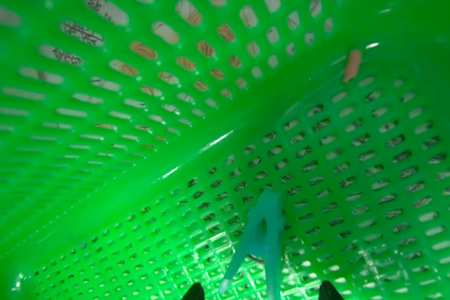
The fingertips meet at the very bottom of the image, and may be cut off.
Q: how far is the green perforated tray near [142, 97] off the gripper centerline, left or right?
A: Maybe 0.044 m left.
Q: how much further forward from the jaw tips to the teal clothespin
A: That'd be 0.023 m.
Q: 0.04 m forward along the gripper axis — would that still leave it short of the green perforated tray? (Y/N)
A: N
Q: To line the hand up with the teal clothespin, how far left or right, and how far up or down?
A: Adjust 0.001 m right and 0.004 m up.
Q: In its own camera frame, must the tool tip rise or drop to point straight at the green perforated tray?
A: Up, in the camera frame.
